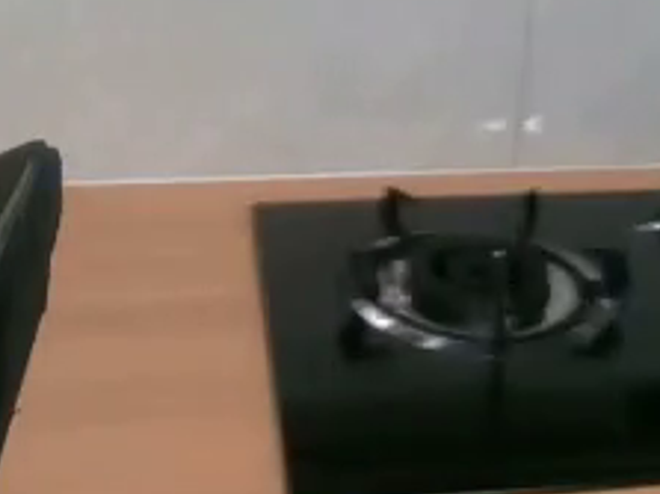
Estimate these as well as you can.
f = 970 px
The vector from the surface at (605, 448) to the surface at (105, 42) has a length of 59.6cm.
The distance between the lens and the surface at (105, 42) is 93.4cm.
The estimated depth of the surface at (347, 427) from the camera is 65.5cm.
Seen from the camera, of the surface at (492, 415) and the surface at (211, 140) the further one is the surface at (211, 140).
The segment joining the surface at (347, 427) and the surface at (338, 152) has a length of 43.8cm.
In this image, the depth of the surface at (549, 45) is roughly 101.0cm.
